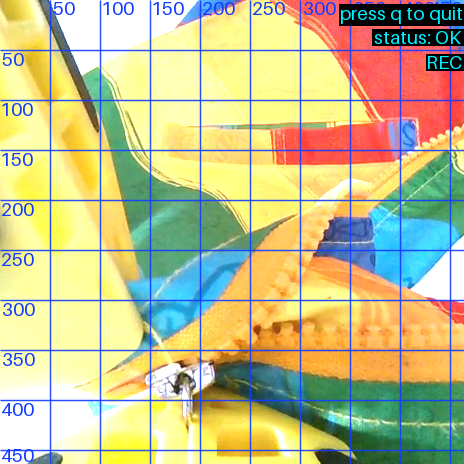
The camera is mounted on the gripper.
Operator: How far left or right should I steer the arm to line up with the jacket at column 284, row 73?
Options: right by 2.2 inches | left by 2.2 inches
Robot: right by 2.2 inches
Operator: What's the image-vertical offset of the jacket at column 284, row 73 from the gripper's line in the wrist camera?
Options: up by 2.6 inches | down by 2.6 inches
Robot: up by 2.6 inches
